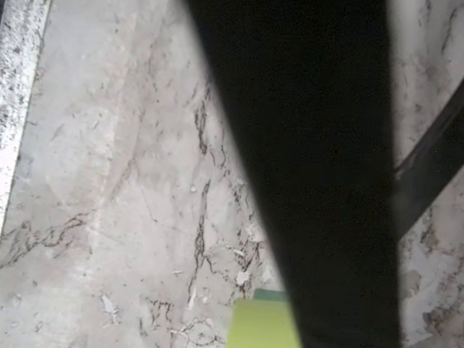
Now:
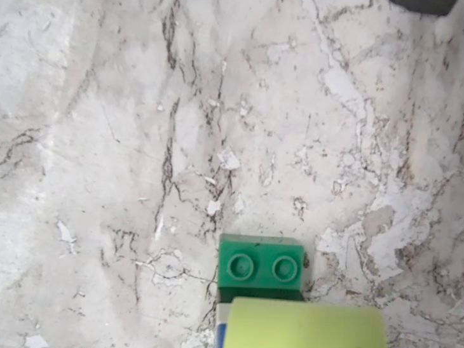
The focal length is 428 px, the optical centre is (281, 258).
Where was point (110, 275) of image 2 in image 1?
[148, 343]
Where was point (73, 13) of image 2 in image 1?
[117, 111]
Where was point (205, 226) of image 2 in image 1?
[235, 295]
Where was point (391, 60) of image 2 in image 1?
[410, 132]
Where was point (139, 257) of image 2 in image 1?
[174, 326]
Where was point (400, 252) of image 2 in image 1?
[428, 316]
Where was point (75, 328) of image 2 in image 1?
out of view
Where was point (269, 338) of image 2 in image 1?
moved
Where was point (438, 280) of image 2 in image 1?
out of view
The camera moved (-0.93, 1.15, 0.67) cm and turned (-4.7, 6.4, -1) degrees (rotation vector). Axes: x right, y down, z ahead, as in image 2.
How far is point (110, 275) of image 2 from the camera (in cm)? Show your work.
In image 1: (148, 343)
Lens distortion: small, but non-square pixels can throw off triangulation
Estimated depth ≈ 16.9 cm
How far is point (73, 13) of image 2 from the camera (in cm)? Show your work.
In image 1: (117, 111)
Lens distortion: small, but non-square pixels can throw off triangulation
Estimated depth ≈ 15.2 cm
